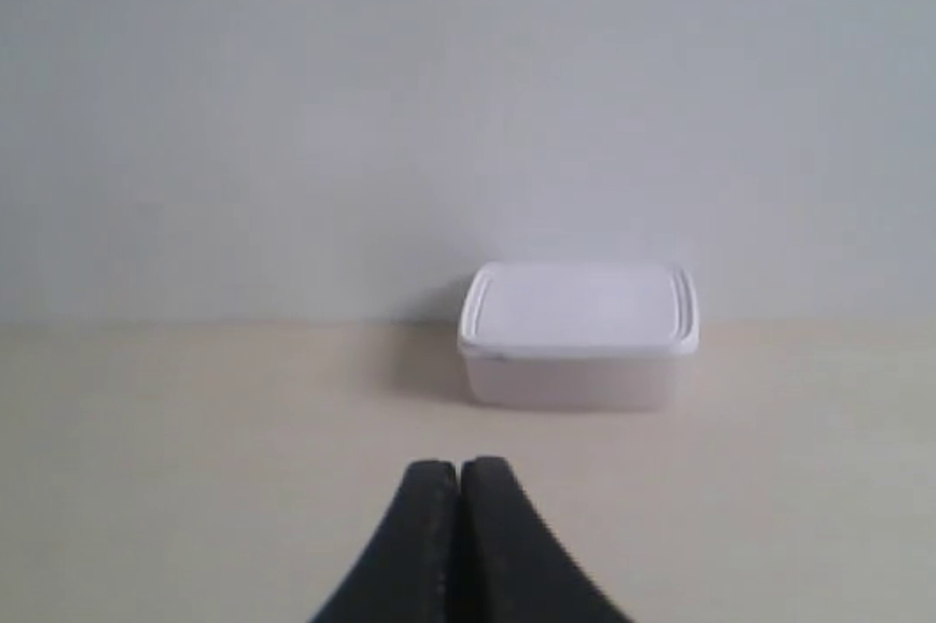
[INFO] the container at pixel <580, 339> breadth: 7.3 inches
